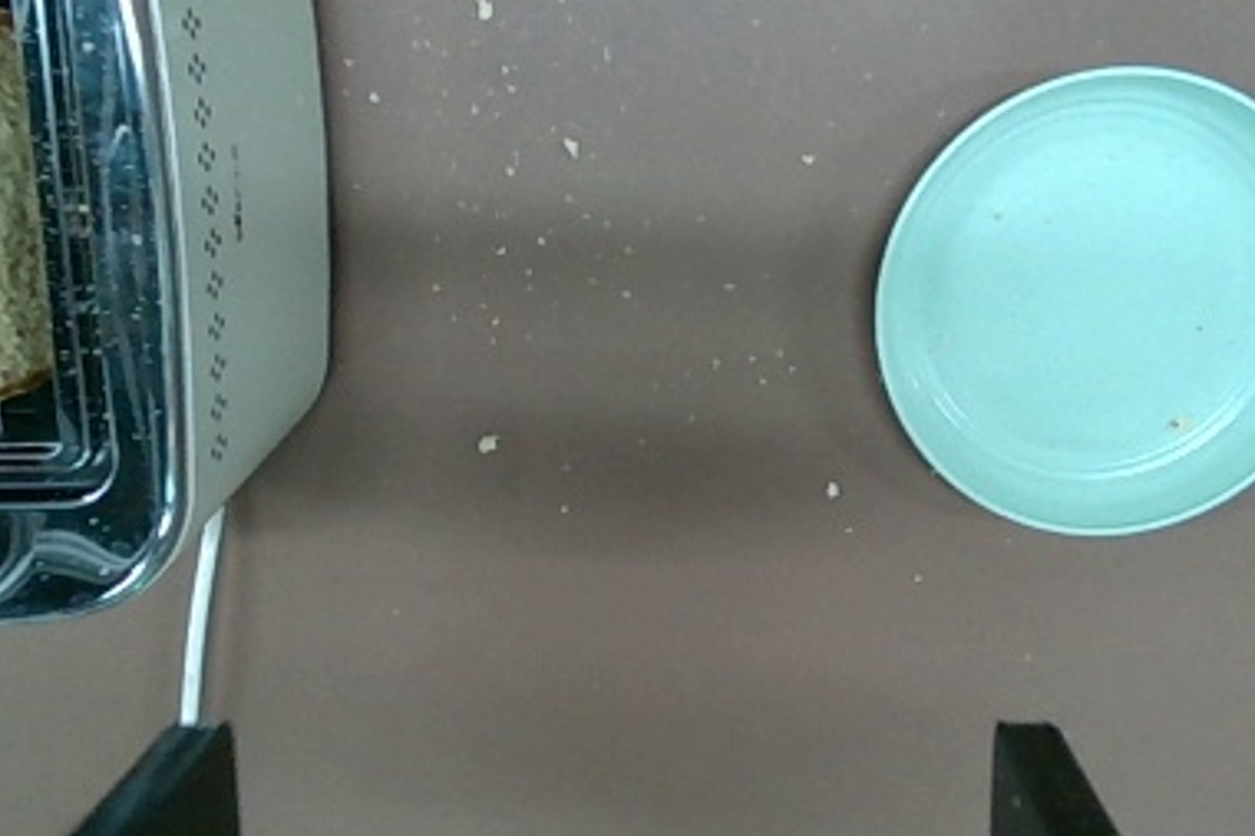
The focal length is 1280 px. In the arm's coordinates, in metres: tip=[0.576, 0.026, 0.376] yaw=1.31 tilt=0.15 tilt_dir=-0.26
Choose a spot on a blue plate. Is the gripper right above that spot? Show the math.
Blue plate: at (1111, 302)
Going straight down, the gripper lands at: (675, 202)
Error right in the image ~ 0.185 m
Error up in the image ~ -0.047 m
Image right, in the arm's axes = (cos(yaw), sin(yaw)) = (cos(1.31), sin(1.31)) = (0.258, 0.966)
Image up, in the arm's axes = (-sin(yaw), cos(yaw)) = (-0.966, 0.258)
Move = error right * image right + error up * image up = 0.185 * (0.258, 0.966) + (-0.047) * (-0.966, 0.258) = (0.093, 0.167) m
Target = tip + move = (0.576, 0.026) + (0.093, 0.167) = (0.669, 0.193) m
Length of the move = sqrt(0.093**2 + 0.167**2) = 0.191 m
Lined up (within 0.02 m)? 0.191 >= 0.02, so no
